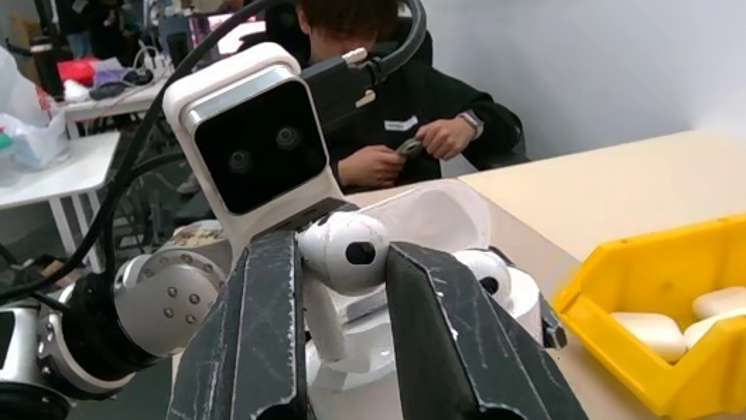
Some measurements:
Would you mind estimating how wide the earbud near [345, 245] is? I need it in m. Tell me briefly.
Side to side, the width of the earbud near [345, 245] is about 0.014 m.
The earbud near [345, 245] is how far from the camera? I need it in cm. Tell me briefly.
The camera sees the earbud near [345, 245] at a depth of 9.6 cm.
